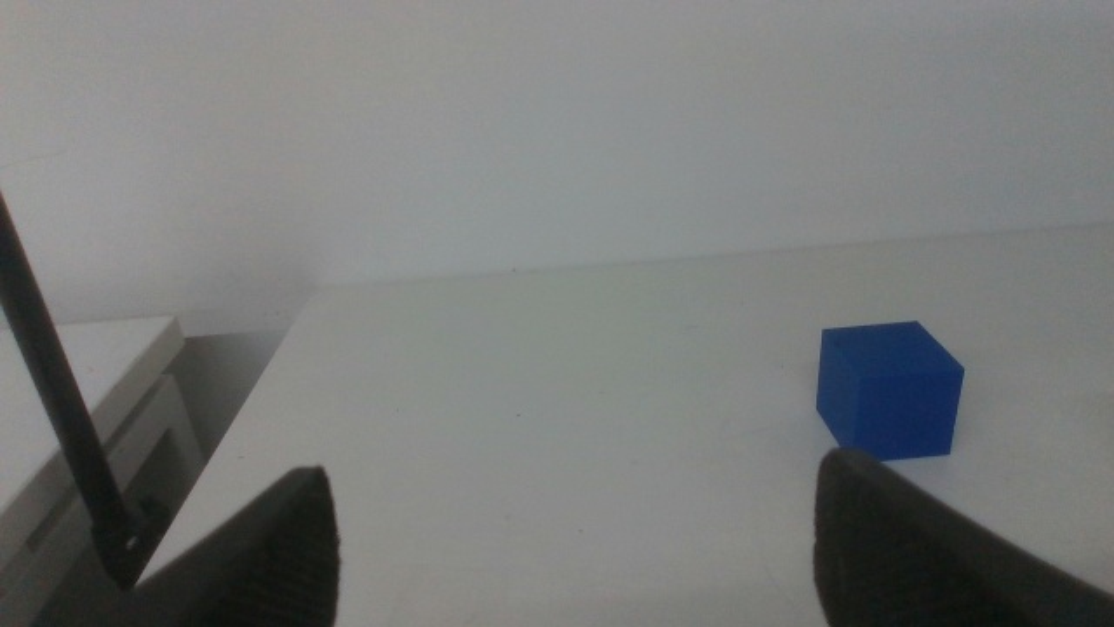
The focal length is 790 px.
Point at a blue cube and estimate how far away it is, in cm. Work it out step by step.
Location: (888, 391)
Opposite edges: (818, 391), (961, 391)
Size in the image = 961 − 818 = 143 px
Physical size ≈ 7.1 cm
Distance = focal length × physical size ÷ size in the image = 790 × 7.1 ÷ 143 = 39.2 cm
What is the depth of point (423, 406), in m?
0.485
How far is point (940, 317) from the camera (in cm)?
52.7
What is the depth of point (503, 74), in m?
0.590
